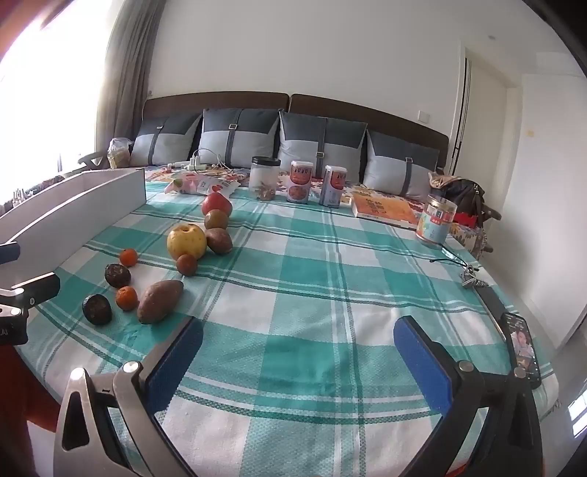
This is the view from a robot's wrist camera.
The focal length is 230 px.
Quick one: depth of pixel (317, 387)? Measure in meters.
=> roughly 0.189 meters
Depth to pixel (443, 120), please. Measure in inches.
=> roughly 54.8 inches
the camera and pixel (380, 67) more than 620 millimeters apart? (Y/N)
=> Y
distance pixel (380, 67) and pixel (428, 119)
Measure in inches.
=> roughly 23.0 inches
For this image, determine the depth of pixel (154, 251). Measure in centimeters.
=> roughly 34.0 centimeters
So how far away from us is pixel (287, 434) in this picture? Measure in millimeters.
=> roughly 143 millimeters
